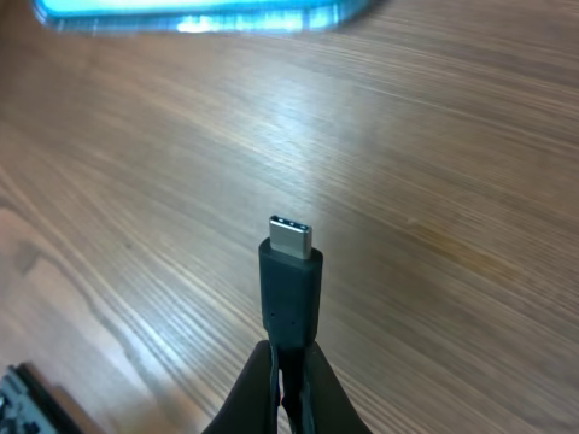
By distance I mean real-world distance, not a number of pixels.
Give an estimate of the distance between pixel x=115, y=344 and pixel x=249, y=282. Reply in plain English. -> 17.9 cm
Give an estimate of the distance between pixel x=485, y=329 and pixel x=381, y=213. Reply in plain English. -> 11.8 cm
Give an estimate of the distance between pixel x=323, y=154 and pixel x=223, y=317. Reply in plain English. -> 18.3 cm
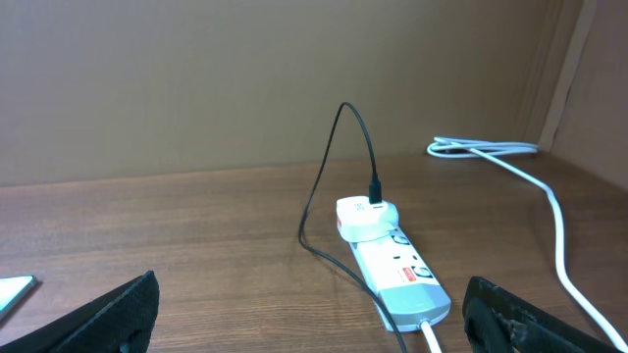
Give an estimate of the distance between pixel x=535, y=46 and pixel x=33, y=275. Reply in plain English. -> 85.8 cm
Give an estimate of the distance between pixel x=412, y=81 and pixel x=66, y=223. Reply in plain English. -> 62.8 cm
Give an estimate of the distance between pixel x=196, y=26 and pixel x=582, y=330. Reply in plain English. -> 62.8 cm
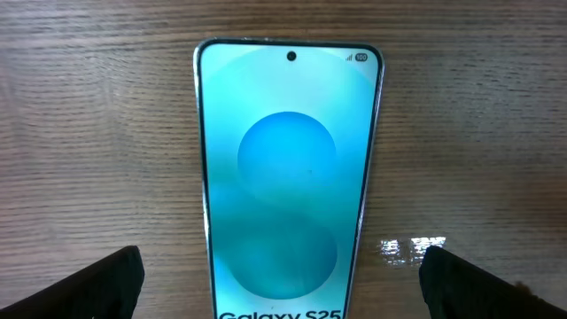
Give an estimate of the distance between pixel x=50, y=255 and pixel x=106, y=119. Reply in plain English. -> 7.6 cm
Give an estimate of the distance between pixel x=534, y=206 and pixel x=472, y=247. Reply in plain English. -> 3.9 cm
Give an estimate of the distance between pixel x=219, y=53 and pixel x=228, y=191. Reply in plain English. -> 5.8 cm
